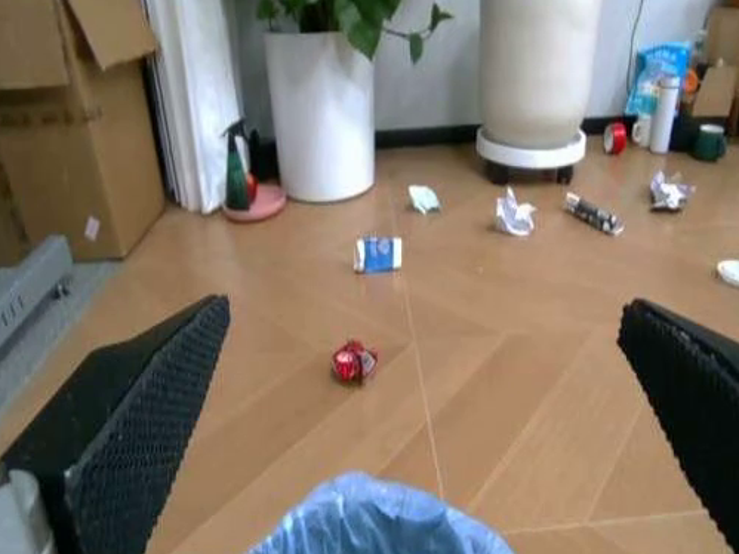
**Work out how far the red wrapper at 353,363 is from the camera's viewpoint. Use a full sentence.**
In camera coordinates, the red wrapper at 353,363 has a depth of 0.910 metres.

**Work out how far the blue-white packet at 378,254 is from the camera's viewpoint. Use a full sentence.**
In camera coordinates, the blue-white packet at 378,254 has a depth of 1.256 metres.

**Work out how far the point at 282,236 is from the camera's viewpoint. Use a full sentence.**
In camera coordinates, the point at 282,236 has a depth of 1.468 metres.

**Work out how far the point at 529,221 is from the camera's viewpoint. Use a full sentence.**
In camera coordinates, the point at 529,221 has a depth of 1.390 metres.

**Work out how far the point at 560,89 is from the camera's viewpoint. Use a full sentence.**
In camera coordinates, the point at 560,89 has a depth of 1.541 metres.

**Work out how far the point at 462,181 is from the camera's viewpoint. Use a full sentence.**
In camera coordinates, the point at 462,181 has a depth of 1.754 metres.

